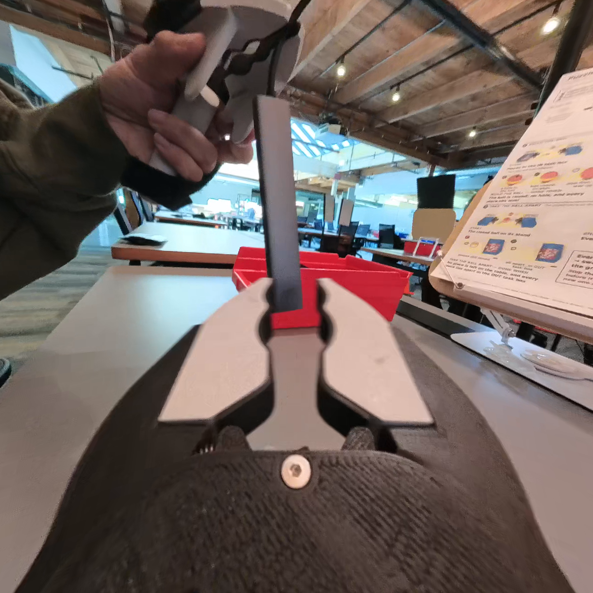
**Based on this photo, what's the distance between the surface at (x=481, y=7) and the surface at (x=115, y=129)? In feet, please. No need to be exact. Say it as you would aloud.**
fifteen feet

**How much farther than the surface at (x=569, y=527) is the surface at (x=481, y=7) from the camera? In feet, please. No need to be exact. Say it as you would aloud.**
eight feet

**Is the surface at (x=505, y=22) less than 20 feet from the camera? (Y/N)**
Y

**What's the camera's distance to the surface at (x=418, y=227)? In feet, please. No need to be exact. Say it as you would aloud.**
seven feet

